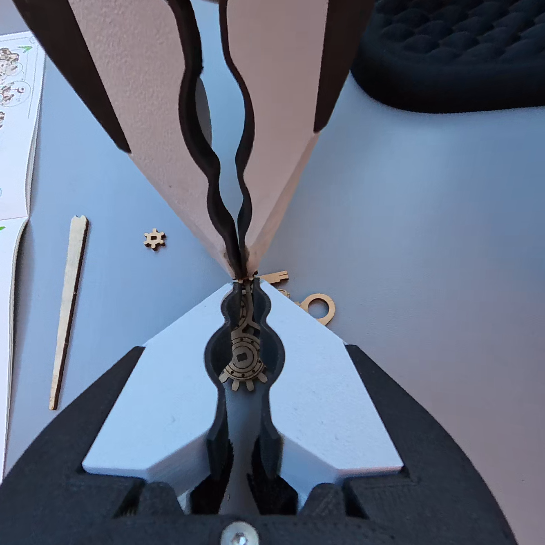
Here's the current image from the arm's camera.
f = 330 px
Question: Depth of pixel (309, 86) from the viewer?
[A] 1 inch
[B] 3 inches
[C] 4 inches
[D] 2 inches
Answer: C

Question: Quick sanity check: pixel (443, 339) more than 14 inches out from the camera?
[A] No
[B] Yes
Answer: A

Question: Depth to pixel (228, 360), please.
[A] 4 inches
[B] 7 inches
[C] 11 inches
[D] 3 inches
Answer: A

